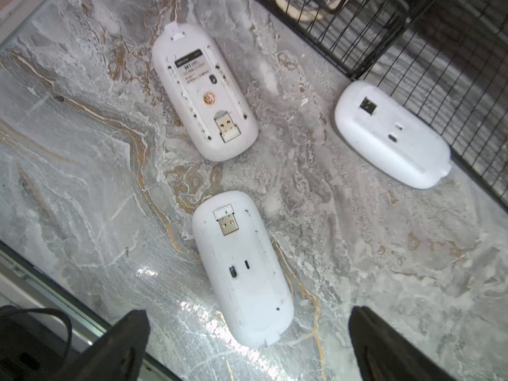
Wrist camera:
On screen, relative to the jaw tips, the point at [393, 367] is lower.
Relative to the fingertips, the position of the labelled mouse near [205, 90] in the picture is higher.
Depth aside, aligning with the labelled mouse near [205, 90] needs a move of 3.4 centimetres left and 7.9 centimetres up.
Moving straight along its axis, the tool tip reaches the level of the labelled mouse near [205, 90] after 12.0 centimetres.
